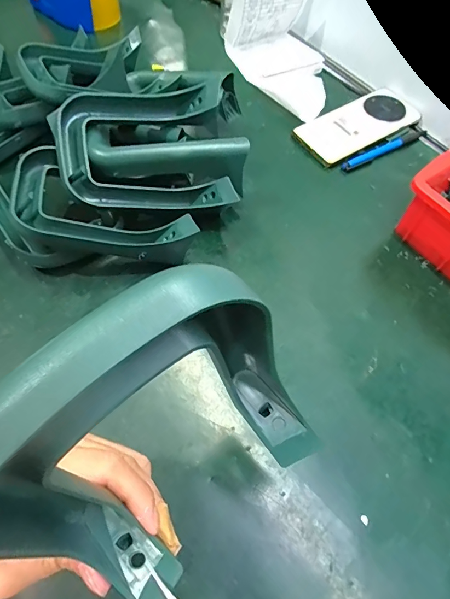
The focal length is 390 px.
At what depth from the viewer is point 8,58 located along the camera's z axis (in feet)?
1.604

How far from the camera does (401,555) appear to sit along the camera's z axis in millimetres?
282

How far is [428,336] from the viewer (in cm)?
37.1

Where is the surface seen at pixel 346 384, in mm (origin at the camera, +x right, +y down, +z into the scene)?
(107, 75, 342)

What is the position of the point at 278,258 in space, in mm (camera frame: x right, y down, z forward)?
(56, -43, 412)

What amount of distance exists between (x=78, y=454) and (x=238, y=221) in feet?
1.037

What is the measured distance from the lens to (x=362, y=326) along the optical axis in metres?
0.375

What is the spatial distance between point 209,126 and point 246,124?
0.055m

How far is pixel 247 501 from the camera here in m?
0.291

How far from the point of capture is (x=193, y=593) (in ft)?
0.859

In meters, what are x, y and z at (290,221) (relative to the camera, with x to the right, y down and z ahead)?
(0.074, -0.088, 0.439)

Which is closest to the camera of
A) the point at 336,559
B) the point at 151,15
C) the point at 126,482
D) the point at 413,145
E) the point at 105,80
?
the point at 126,482

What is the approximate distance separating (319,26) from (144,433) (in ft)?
2.037

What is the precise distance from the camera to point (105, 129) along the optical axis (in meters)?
0.407

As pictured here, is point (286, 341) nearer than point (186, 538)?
No

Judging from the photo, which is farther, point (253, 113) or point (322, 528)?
point (253, 113)

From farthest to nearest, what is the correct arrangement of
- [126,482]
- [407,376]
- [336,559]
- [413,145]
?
[413,145] → [407,376] → [336,559] → [126,482]

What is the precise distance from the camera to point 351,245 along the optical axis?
1.389ft

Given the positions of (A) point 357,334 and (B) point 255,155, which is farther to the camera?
(B) point 255,155

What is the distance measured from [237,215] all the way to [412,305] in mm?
207

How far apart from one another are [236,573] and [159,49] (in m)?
0.698

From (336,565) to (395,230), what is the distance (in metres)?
0.328

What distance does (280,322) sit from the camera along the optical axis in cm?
36.7
